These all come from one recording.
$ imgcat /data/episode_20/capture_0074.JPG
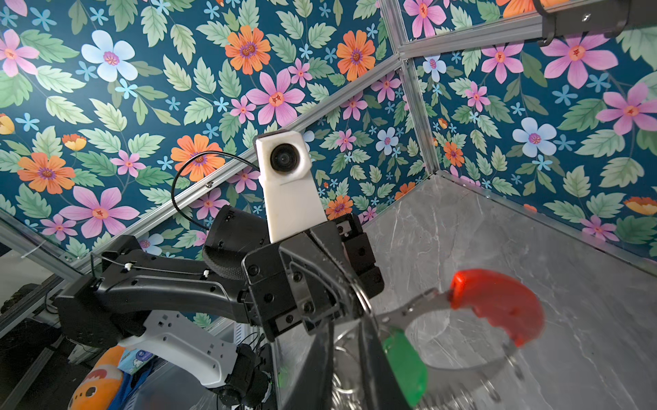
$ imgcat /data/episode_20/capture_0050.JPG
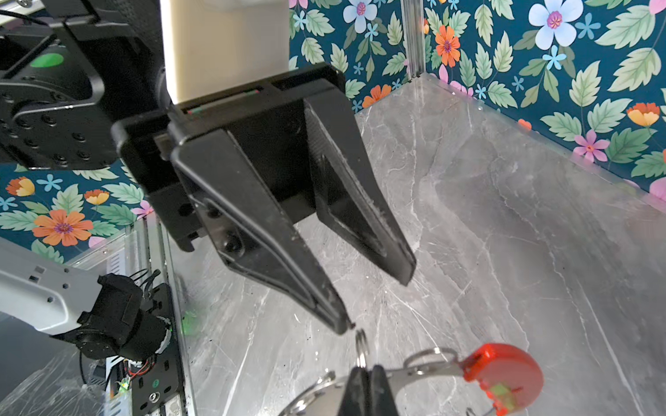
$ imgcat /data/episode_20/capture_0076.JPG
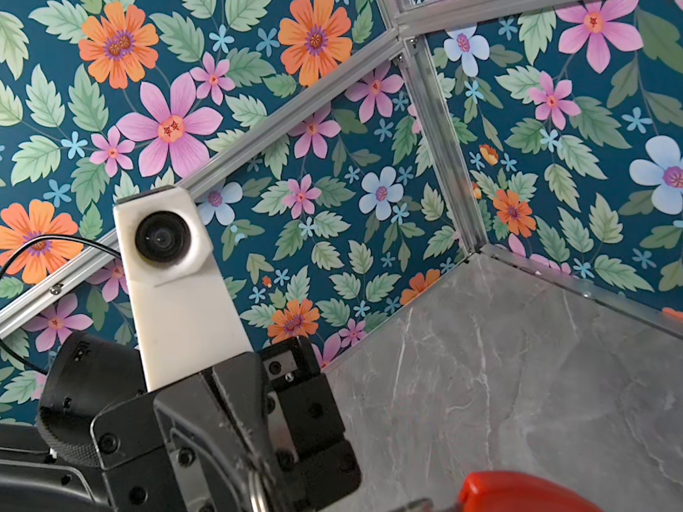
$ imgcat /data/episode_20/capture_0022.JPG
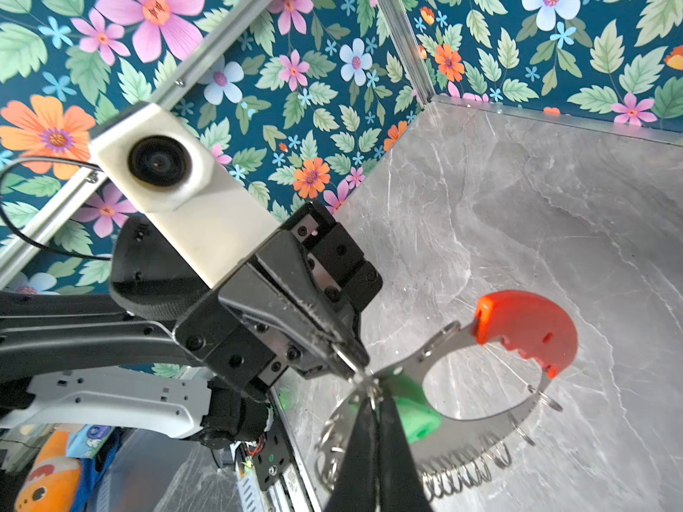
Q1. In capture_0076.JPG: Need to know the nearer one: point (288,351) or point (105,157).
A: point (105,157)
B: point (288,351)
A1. B

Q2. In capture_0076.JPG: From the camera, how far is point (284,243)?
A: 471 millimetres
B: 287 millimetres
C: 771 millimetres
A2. C

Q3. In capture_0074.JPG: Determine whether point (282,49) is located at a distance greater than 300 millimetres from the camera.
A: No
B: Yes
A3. B

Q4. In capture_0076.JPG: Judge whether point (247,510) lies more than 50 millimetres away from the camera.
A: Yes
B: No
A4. A

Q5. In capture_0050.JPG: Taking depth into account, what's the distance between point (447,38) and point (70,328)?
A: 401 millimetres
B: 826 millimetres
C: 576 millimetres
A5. B

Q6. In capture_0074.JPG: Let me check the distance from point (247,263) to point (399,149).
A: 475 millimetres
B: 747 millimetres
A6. B

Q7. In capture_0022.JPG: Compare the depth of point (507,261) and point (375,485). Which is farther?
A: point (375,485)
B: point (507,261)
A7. B

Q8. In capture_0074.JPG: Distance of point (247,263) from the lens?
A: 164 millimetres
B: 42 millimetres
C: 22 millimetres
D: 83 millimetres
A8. A

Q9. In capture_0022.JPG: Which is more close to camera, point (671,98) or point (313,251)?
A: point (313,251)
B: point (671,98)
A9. A

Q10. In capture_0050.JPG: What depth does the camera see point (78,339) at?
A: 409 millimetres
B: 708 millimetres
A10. A

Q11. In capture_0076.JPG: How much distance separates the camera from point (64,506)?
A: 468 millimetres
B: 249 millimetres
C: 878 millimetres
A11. B

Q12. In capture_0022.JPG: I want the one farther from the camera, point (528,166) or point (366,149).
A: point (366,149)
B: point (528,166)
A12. A

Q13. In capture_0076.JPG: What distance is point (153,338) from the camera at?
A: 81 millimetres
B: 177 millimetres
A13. B

